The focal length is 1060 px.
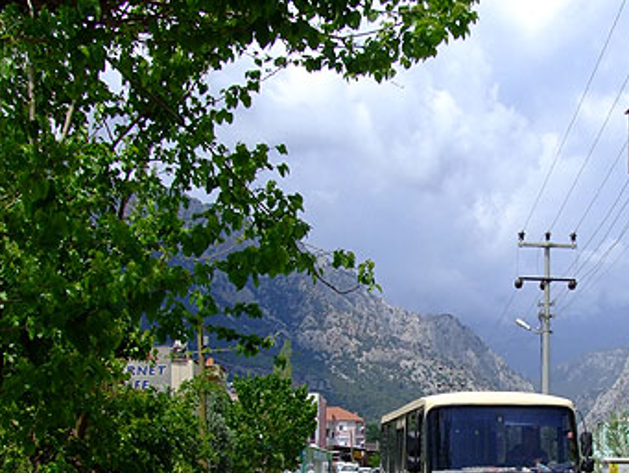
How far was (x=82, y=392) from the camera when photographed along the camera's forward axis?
376 inches

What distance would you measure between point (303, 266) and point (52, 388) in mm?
2072

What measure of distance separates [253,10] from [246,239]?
1.71 m

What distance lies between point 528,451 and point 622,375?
46.4m

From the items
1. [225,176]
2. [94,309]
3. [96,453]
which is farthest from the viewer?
[96,453]

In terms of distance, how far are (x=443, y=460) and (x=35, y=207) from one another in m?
8.29

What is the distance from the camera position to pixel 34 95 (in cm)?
754

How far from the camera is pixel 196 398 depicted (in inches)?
734

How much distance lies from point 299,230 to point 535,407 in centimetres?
716

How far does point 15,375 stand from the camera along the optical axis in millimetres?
7359

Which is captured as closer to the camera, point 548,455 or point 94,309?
point 94,309

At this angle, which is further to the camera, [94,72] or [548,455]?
[548,455]

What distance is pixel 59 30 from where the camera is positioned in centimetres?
725

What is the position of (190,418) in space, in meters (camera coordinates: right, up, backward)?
(-2.22, -3.26, -18.80)

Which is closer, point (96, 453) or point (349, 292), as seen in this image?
point (349, 292)

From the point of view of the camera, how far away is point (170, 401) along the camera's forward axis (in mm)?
17728

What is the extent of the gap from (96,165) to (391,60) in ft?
8.53

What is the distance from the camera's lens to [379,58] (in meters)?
8.80

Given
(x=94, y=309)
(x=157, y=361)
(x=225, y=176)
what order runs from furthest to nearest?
1. (x=157, y=361)
2. (x=225, y=176)
3. (x=94, y=309)

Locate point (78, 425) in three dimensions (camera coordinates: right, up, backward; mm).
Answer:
(-3022, -2419, -13417)

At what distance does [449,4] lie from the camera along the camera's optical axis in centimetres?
880

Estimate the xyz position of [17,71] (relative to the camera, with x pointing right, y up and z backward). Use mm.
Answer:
(-2025, 1119, -7341)

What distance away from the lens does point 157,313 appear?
24.6ft
